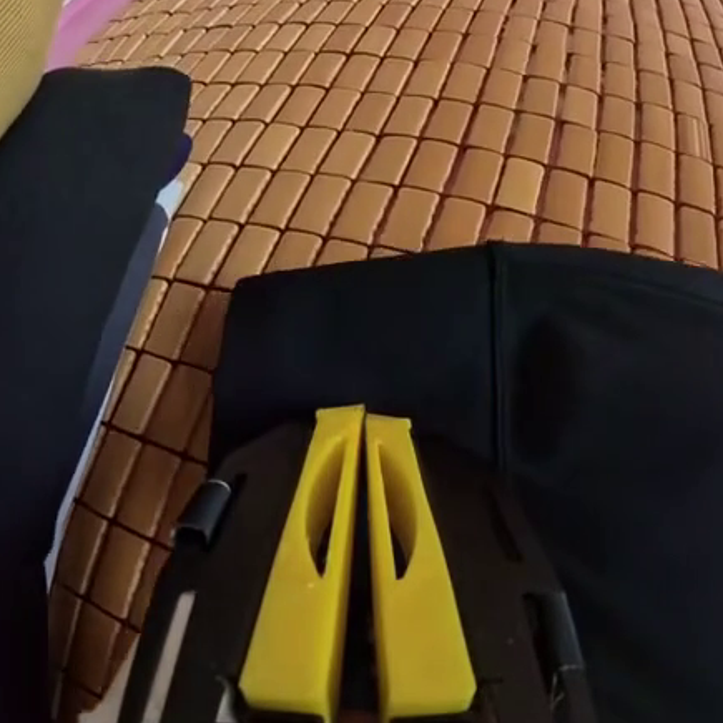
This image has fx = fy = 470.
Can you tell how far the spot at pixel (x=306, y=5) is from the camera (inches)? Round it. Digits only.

12

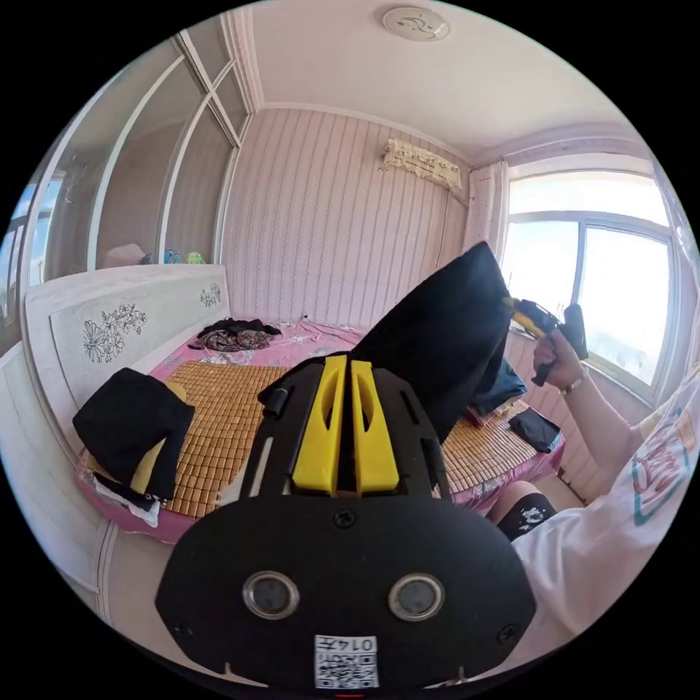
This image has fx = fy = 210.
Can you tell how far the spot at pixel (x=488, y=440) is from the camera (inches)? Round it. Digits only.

27

